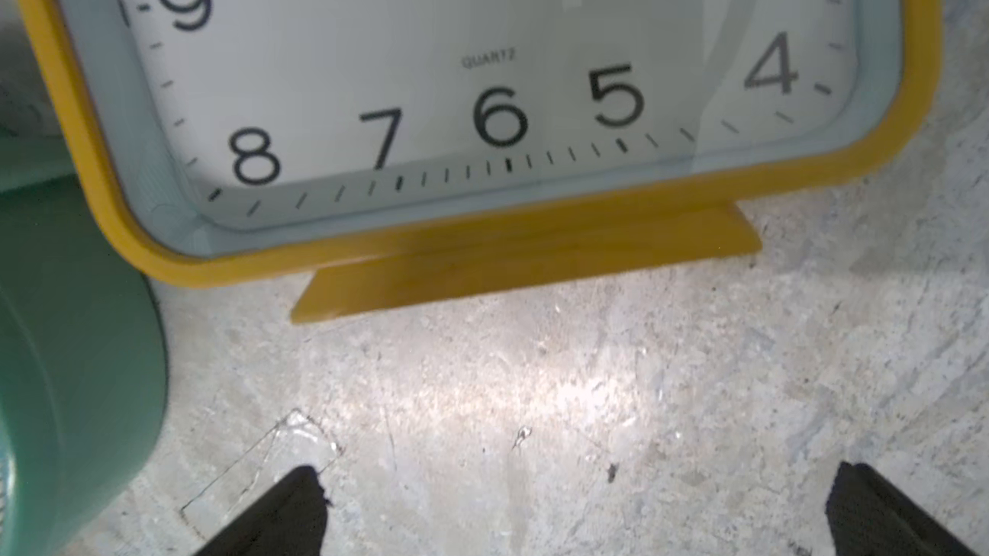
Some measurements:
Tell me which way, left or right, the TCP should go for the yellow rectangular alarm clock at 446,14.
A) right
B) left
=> B)
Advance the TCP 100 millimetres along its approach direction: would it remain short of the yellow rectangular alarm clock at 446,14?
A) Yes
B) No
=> B)
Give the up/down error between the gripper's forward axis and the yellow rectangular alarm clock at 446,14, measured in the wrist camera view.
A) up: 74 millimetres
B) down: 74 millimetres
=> A)
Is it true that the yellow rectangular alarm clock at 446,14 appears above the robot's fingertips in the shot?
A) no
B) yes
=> B)
